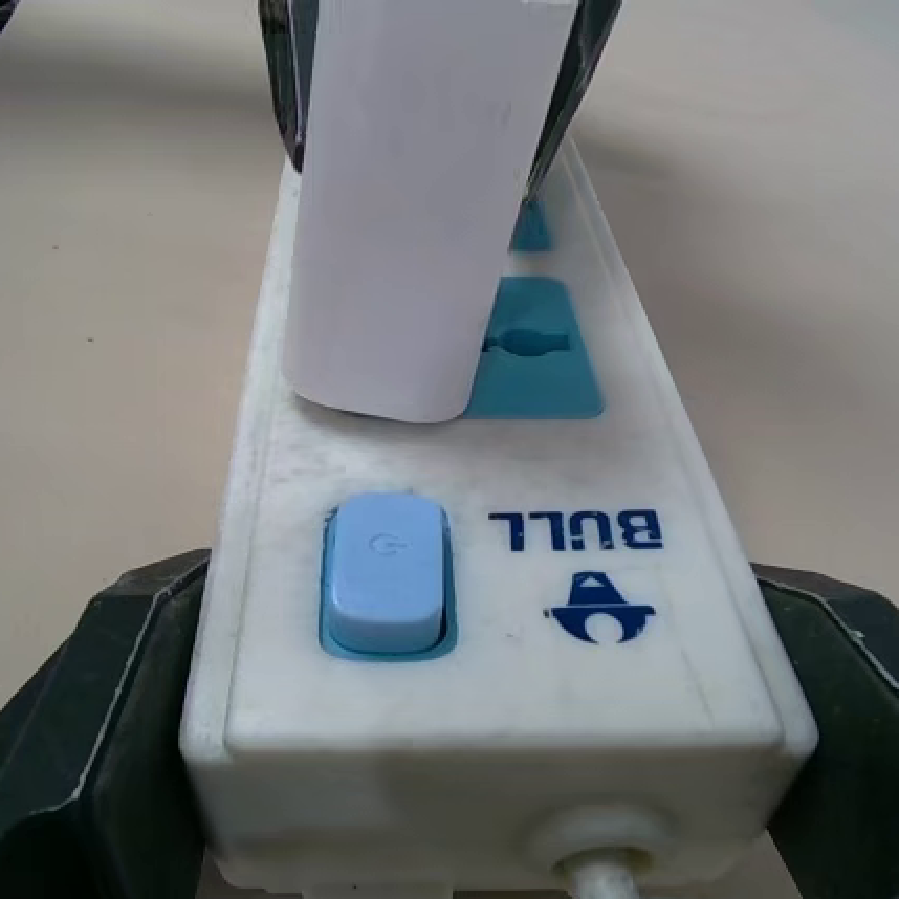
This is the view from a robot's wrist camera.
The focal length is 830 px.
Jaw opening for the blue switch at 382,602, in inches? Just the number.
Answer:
0.4
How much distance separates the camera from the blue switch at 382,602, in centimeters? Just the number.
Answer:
7.2
